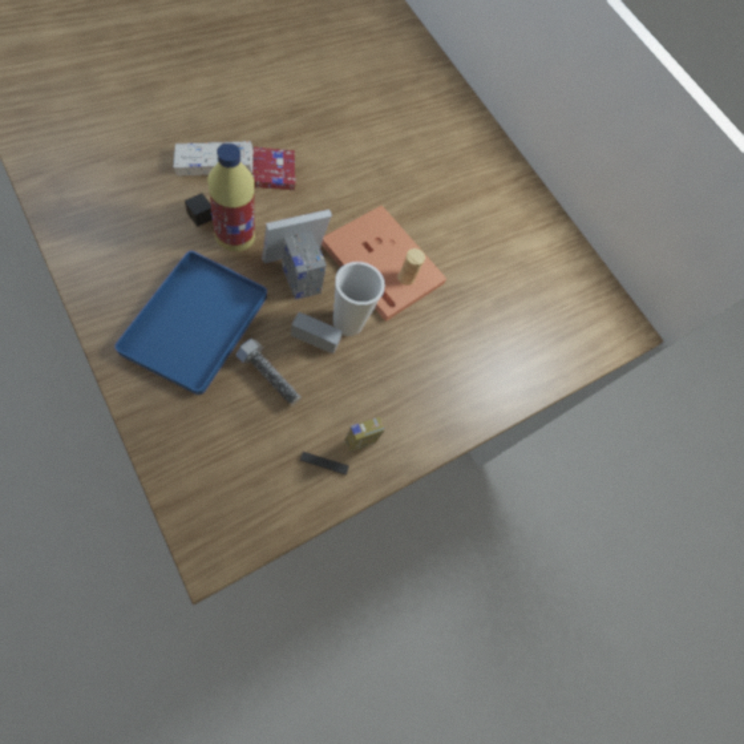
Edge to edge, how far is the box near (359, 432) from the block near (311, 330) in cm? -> 12.6
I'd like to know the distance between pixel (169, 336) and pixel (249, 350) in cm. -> 11.8
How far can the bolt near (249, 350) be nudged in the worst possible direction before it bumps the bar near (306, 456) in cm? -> 6.3
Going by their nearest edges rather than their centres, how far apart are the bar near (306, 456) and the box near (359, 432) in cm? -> 1.9
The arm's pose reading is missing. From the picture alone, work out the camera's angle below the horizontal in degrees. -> 65
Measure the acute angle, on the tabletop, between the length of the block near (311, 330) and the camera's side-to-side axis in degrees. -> 21
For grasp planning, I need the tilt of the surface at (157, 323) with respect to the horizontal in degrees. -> 0
